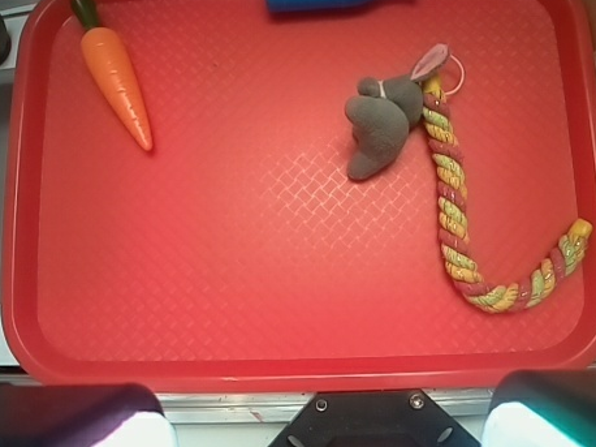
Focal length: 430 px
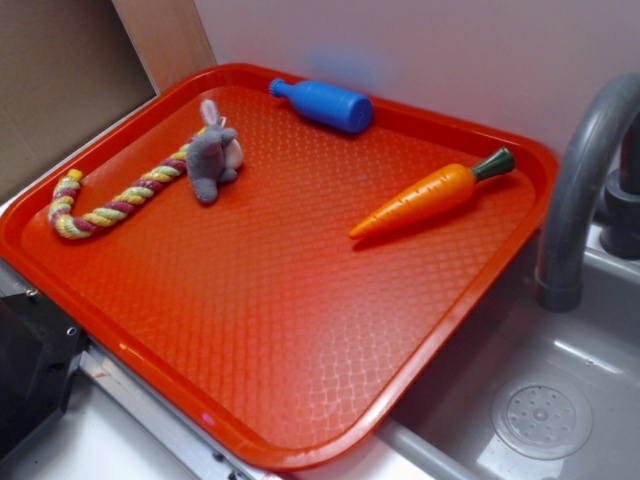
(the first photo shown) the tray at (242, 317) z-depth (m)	0.284
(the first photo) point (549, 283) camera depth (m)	0.267
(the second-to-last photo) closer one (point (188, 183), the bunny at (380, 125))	bunny at (380, 125)
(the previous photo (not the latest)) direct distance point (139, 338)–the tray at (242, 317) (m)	0.072
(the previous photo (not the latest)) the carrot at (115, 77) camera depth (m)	0.298
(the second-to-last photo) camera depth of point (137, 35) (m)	0.323
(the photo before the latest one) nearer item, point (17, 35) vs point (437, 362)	point (437, 362)
